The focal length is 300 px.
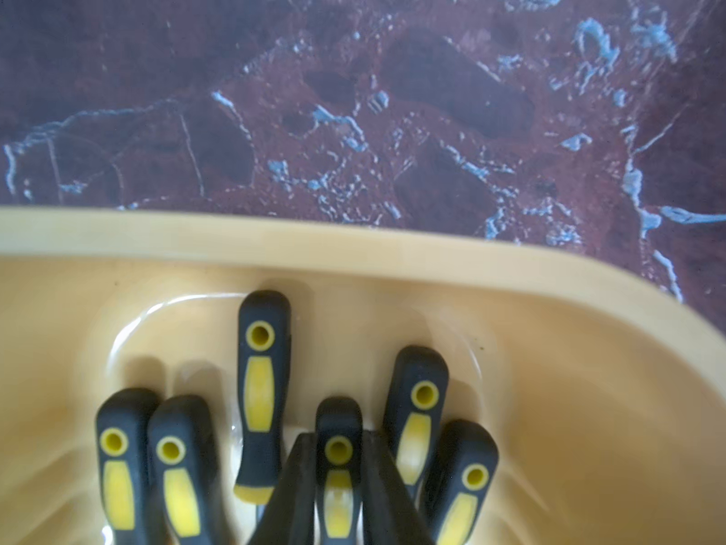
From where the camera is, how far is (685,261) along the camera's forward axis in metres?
0.118

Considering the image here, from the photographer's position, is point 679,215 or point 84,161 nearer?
point 84,161

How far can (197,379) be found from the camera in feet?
0.323

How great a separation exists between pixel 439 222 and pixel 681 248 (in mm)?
86

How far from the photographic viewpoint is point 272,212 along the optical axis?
10.1cm

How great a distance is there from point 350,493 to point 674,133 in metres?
0.155

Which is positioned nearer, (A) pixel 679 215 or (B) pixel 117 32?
(B) pixel 117 32

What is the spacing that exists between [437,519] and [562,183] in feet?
0.364

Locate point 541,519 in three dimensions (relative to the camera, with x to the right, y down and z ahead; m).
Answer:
(0.052, 0.068, 0.096)

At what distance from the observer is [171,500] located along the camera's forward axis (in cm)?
8.9

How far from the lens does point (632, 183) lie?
11.3 cm

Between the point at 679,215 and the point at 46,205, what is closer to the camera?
the point at 46,205

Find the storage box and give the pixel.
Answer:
(326, 236)

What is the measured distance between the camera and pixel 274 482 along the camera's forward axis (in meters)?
0.093

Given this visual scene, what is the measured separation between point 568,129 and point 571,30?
30mm

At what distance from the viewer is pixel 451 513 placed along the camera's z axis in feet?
0.318

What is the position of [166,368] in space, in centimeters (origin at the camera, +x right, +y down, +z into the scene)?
(-6.6, 3.0, 9.7)

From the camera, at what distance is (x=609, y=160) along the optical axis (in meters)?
0.112
